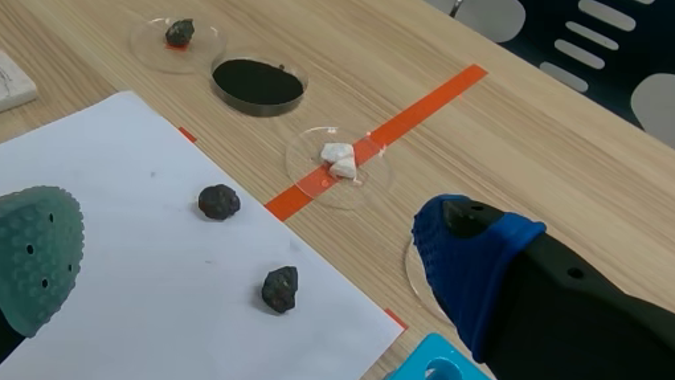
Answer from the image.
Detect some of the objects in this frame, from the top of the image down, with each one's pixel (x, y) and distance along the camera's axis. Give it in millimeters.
1. dark gray rock: [181, 32], 485 mm
2. dish of black powder: [250, 81], 474 mm
3. white stone chunk: [331, 152], 421 mm
4. white stone chunk: [346, 167], 413 mm
5. dark gray rock: [220, 201], 365 mm
6. dark gray rock: [279, 289], 327 mm

